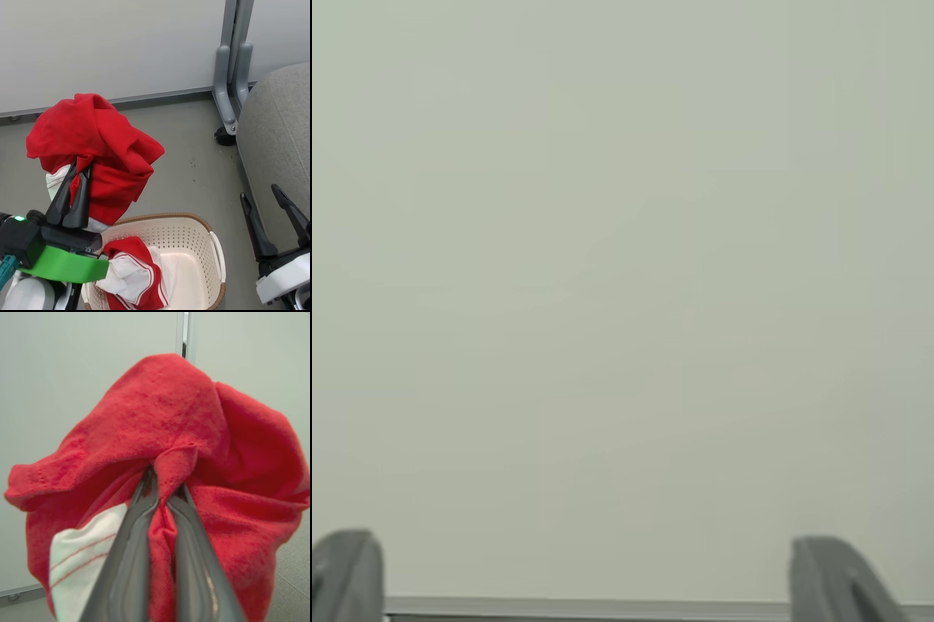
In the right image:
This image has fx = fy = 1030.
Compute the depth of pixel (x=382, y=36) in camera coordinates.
778mm.
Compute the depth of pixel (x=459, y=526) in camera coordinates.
901mm.
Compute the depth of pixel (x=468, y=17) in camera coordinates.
766mm.
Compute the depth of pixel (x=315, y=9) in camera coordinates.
779mm.
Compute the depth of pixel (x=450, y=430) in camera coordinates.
871mm.
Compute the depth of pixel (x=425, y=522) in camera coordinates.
905mm.
